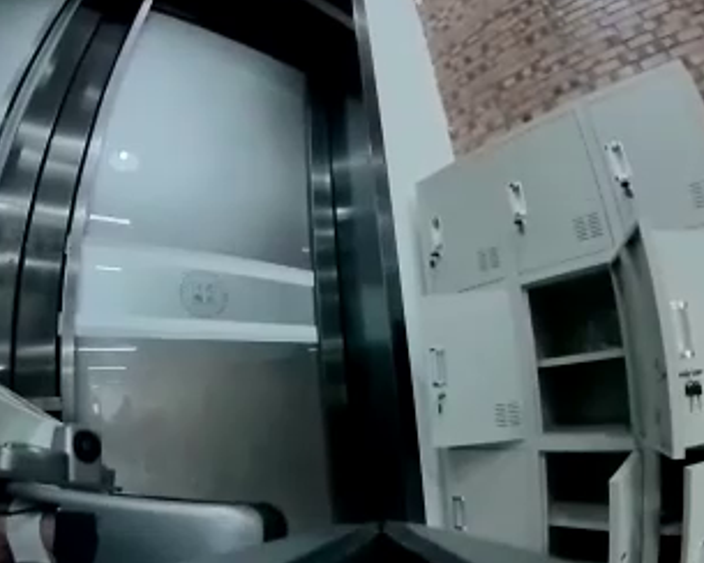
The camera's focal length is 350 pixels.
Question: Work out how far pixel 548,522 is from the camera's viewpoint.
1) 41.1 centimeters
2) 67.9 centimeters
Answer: 2

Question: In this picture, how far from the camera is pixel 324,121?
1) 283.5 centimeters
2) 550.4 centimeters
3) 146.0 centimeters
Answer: 3

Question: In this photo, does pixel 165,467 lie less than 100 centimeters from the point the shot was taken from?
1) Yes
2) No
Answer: 1

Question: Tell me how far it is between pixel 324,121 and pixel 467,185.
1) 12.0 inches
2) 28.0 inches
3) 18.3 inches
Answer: 2

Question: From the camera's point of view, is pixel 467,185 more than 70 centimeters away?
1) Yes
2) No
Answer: 1

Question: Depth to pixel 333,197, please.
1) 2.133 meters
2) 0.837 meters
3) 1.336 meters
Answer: 3

